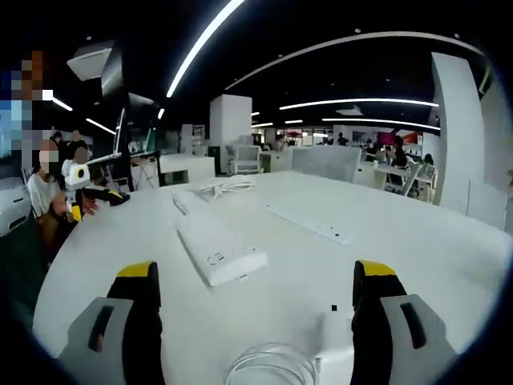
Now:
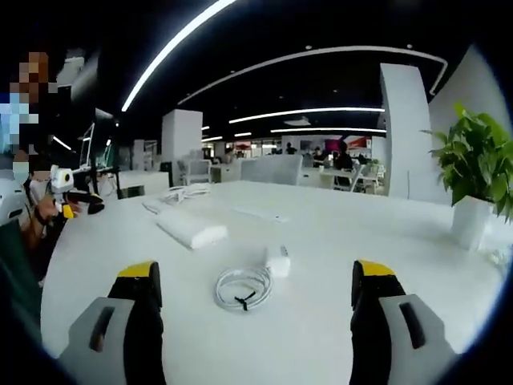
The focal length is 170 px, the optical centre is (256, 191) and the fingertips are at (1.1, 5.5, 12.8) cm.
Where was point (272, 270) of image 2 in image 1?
[324, 361]
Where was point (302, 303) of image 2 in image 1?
out of view
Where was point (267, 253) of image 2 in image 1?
[322, 336]
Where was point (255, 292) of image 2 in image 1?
out of view
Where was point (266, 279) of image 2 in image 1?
[308, 377]
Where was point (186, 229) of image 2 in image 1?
[207, 253]
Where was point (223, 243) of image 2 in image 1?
[260, 275]
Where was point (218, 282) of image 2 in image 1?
[231, 367]
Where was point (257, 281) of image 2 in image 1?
[294, 375]
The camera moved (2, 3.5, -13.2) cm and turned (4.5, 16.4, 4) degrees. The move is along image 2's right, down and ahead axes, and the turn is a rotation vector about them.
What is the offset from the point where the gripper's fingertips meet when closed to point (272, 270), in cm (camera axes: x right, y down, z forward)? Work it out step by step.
In image 1: (324, 361)
Lens distortion: too large to triangulate
Depth ≈ 21.5 cm
Right of the camera ≈ 2.2 cm
Down from the camera ≈ 11.0 cm
From the fingertips = (right, down, depth) - fingertips = (2.2, 11.0, 21.5) - (1.1, 5.5, 12.8) = (1.1, 5.5, 8.7) cm
Between the fingers? no
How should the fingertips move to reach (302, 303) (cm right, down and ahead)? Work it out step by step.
In image 1: out of view, so can't triangulate
Depth ≈ 17.1 cm
Right of the camera ≈ 5.7 cm
Down from the camera ≈ 14.0 cm
From the fingertips = (right, down, depth) - fingertips = (5.7, 14.0, 17.1) - (1.1, 5.5, 12.8) = (4.6, 8.5, 4.3) cm
Between the fingers? no
